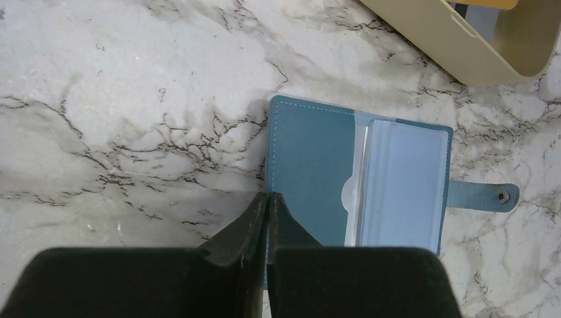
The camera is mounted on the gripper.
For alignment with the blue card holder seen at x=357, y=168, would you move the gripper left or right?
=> Right
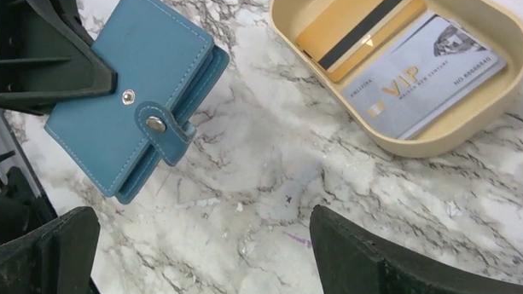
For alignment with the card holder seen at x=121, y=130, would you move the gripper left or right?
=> Left
